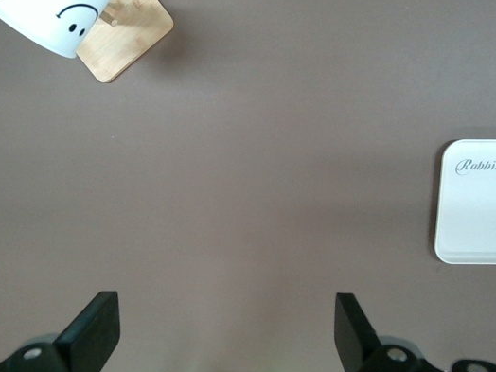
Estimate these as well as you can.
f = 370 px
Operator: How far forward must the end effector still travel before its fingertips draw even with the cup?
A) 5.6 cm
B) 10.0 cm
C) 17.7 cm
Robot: C
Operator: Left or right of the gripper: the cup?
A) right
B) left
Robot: B
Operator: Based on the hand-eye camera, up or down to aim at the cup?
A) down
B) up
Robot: B
